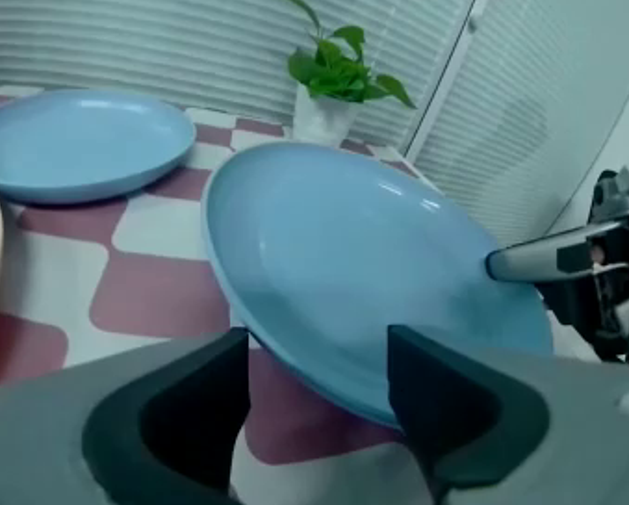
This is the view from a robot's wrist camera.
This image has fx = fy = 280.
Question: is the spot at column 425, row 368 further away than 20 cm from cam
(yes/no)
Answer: No.

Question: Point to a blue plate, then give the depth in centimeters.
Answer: column 357, row 264, 18 cm

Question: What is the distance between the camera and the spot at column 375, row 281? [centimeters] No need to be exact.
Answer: 17 cm.

